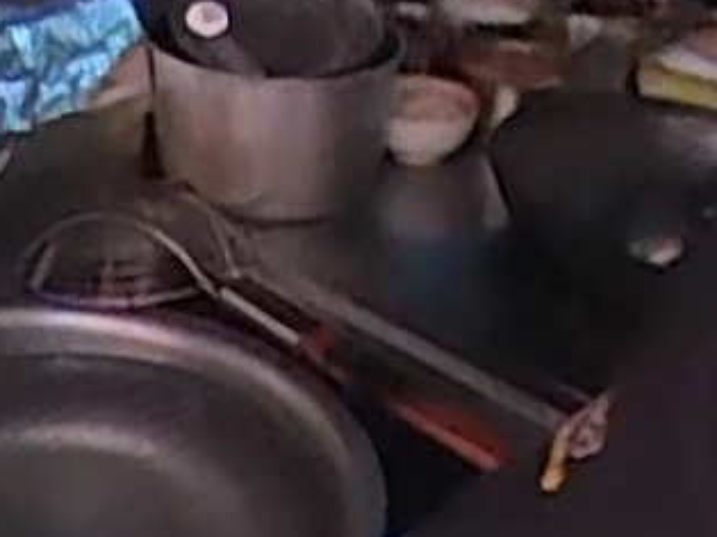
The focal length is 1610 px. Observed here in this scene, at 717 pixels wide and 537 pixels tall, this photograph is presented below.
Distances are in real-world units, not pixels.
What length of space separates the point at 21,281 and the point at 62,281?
34 millimetres

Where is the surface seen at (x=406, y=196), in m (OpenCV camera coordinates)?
(0.047, -0.071, 1.620)

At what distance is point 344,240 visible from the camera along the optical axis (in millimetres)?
1576

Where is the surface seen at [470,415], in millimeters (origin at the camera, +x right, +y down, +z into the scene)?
(84, 111, 1220)

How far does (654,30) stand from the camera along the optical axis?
1910mm

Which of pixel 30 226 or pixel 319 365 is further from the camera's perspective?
pixel 30 226

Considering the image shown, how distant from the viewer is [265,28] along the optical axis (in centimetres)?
163.3

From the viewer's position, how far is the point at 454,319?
5.486ft

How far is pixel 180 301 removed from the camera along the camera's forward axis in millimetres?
1264

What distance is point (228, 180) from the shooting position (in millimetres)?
1457

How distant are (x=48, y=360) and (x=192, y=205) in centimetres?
24.2

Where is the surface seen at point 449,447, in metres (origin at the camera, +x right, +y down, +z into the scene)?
(0.068, 0.134, 1.211)

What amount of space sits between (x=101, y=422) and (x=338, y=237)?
0.421 meters

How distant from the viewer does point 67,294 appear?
1276 mm

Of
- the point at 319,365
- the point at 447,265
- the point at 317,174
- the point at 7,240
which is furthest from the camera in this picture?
the point at 447,265

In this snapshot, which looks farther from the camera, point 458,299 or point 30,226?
point 458,299

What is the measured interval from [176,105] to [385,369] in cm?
38.1

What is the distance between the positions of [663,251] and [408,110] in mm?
307

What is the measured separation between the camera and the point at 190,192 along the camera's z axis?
143.5cm

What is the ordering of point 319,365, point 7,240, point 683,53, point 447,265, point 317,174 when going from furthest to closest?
point 683,53 > point 447,265 > point 317,174 > point 7,240 > point 319,365

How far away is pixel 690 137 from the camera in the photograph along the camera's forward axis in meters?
1.564

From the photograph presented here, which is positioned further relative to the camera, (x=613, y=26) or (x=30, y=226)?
(x=613, y=26)

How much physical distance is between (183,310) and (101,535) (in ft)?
0.646
